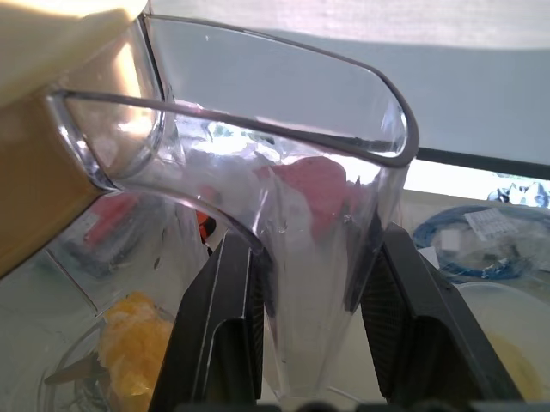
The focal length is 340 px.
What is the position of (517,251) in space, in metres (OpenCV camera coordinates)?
(0.276, 0.051, 0.376)

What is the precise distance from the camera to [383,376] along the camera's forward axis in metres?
0.072

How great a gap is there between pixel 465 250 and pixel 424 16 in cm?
39.0

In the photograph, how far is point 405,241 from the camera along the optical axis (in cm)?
7.5

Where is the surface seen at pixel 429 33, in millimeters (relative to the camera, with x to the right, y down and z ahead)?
(265, -290, 562)

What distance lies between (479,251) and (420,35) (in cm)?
38.5

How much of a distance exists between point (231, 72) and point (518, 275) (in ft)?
1.239

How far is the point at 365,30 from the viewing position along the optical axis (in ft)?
1.991

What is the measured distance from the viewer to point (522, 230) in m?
0.392

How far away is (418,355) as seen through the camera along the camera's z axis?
0.206 ft

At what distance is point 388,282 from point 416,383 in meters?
0.019

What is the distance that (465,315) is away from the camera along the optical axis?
0.200 feet

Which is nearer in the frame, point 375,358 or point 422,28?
point 375,358

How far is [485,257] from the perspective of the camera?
390mm

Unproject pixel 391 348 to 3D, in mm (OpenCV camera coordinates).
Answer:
(24, 28, 67)

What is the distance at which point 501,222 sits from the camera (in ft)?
1.349

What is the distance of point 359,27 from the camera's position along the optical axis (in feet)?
1.999

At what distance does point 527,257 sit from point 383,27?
439mm
